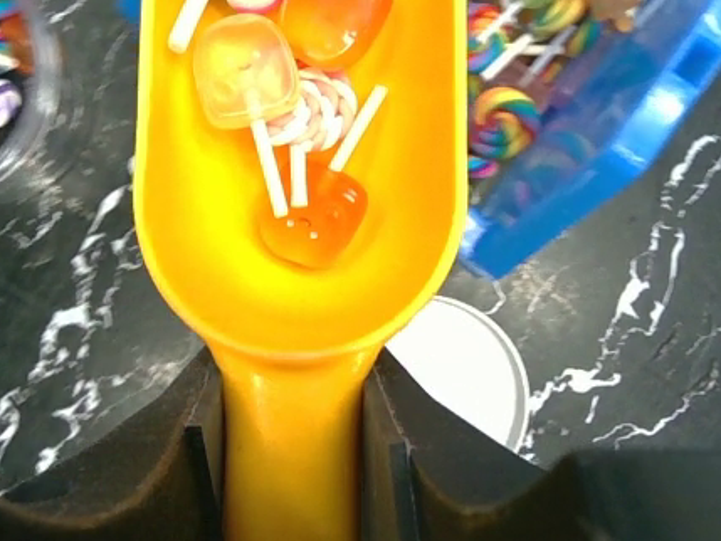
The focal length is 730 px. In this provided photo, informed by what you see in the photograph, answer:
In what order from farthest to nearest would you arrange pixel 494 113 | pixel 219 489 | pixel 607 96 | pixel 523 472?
1. pixel 494 113
2. pixel 607 96
3. pixel 219 489
4. pixel 523 472

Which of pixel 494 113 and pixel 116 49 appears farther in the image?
pixel 116 49

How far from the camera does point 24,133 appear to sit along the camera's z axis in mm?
252

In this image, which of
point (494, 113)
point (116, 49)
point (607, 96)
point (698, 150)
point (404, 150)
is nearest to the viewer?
point (404, 150)

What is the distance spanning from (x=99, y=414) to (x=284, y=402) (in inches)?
7.72

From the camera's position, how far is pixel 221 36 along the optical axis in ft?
0.451

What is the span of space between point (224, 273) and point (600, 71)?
0.523ft

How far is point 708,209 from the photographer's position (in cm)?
30.4

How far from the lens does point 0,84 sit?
0.263 meters

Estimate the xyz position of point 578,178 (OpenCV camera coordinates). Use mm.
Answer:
(57, -24, 197)

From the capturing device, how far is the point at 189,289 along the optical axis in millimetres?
124

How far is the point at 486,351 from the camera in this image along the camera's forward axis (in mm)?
294

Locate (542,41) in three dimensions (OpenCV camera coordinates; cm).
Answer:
(6.3, -8.0, 25.8)

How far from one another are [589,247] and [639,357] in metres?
0.049

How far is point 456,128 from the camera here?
12.9cm

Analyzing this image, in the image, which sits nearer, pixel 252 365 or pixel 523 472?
pixel 523 472

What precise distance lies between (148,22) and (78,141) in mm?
170

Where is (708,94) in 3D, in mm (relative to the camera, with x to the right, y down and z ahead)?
(140, -71, 303)

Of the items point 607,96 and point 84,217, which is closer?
point 607,96

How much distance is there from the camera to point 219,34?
5.42 inches

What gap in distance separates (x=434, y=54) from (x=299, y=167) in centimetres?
3.3

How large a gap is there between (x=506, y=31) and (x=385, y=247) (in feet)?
0.501

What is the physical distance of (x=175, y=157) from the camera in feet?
0.442
